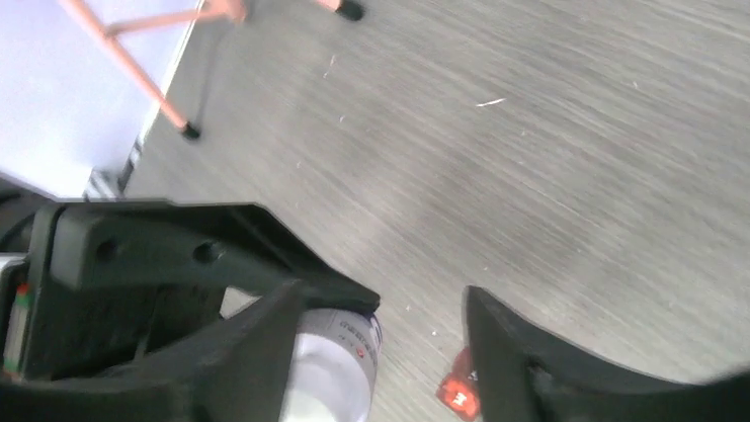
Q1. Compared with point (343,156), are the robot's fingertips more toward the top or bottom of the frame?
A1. bottom

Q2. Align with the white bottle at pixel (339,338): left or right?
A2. left

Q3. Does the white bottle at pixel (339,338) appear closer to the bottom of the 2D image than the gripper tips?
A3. yes

